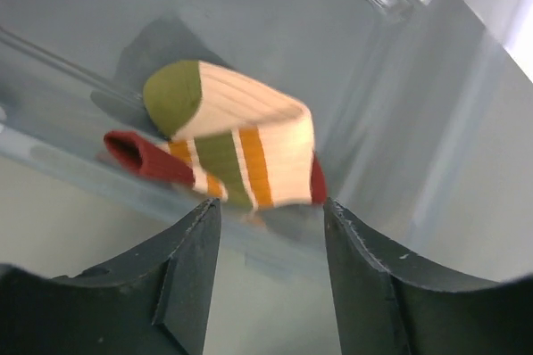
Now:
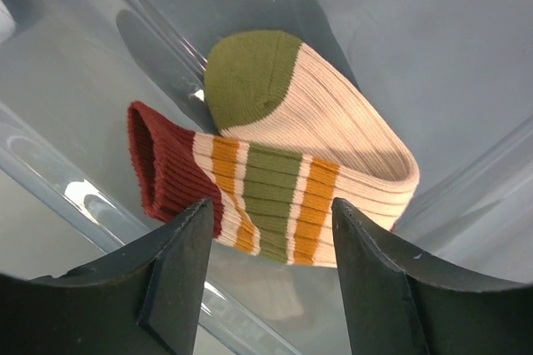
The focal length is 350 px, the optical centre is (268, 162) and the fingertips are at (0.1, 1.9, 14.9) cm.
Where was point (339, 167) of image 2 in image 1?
[258, 130]
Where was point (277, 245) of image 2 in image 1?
[241, 198]
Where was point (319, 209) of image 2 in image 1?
[259, 165]
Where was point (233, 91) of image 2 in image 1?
[167, 106]
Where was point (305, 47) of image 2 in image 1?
[203, 63]
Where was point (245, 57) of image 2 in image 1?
[167, 83]
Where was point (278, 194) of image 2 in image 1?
[228, 165]
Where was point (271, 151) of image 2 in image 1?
[210, 137]
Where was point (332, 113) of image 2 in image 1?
[237, 97]
